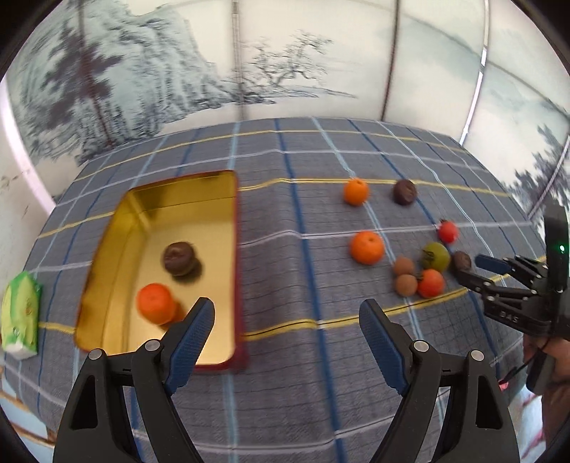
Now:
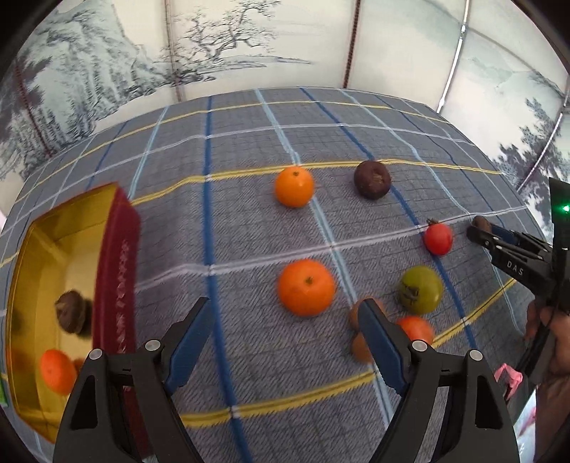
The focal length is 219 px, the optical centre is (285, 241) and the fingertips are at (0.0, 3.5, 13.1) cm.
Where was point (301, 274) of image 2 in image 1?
[365, 236]
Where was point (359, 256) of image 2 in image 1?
[397, 237]
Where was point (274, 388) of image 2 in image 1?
[347, 308]
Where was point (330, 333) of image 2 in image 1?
[381, 278]
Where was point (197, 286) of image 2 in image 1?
[298, 243]
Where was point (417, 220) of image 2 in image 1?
[434, 221]
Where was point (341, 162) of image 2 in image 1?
[383, 180]
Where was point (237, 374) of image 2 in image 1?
[324, 298]
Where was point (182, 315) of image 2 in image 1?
[292, 257]
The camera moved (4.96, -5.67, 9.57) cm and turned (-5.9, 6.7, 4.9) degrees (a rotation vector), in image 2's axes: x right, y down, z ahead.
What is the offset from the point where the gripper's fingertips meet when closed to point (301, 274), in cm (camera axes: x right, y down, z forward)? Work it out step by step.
In image 1: (365, 236)
Lens distortion: small
Corrected for the turn = (365, 236) rotated by (5.9, -6.7, -4.9) degrees = (336, 208)
Shift in y = 208 - 274 = -66 px
Pixels from centre = 208 - 241 = -33 px
Depth = (focal length * move down - pixels from centre * move ahead) / shift = (219 * (-5.67) - (-33) * 9.57) / (-66) = (-1241.73 - (-315.81)) / (-66) = -925.92 / (-66) = 14.0 cm
Right of the camera = (x - centre x) * depth / focal length = (301 - 285) * 14.0 / 219 = 1.0 cm
Down from the camera = (y - centre y) * depth / focal length = (274 - 241) * 14.0 / 219 = 2.1 cm
From the fingertips = (right, down, depth) - fingertips = (1.0, 2.1, 14.0) - (0.0, 3.5, 13.1) = (1.0, -1.4, 0.9) cm
Between the fingers? maybe
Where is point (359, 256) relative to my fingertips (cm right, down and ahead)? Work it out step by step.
In image 1: (397, 237)
Lens distortion: small
Corrected for the turn = (397, 237) rotated by (5.9, -6.7, -4.9) degrees = (366, 207)
Shift in y = 207 - 256 = -49 px
Pixels from centre = 207 - 241 = -34 px
Depth = (focal length * move down - pixels from centre * move ahead) / shift = (219 * (-5.67) - (-34) * 9.57) / (-49) = (-1241.73 - (-325.38)) / (-49) = -916.35 / (-49) = 18.7 cm
Right of the camera ≈ 6.6 cm
Down from the camera ≈ 1.4 cm
From the fingertips = (right, down, depth) - fingertips = (6.6, 1.4, 18.7) - (0.0, 3.5, 13.1) = (6.6, -2.1, 5.6) cm
Between the fingers? no
